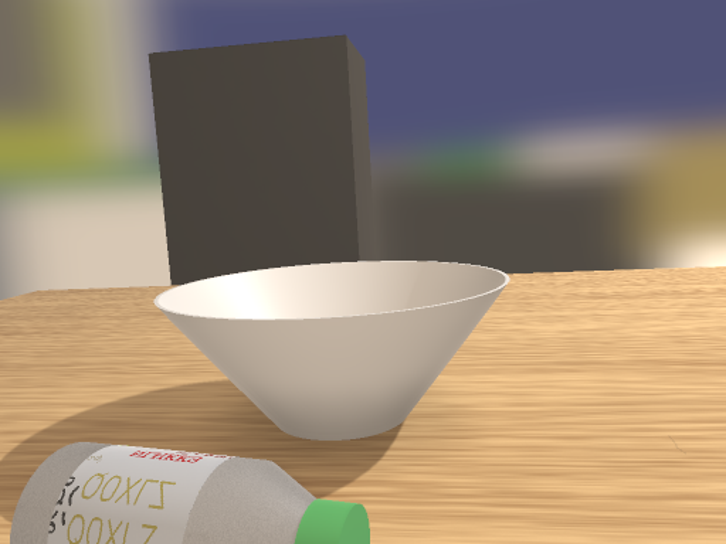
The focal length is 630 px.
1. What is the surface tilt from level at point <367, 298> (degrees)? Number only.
53
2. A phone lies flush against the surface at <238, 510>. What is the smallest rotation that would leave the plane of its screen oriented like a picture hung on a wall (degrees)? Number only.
44
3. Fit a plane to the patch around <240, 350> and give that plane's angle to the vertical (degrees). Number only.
37
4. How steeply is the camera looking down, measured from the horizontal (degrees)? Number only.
8
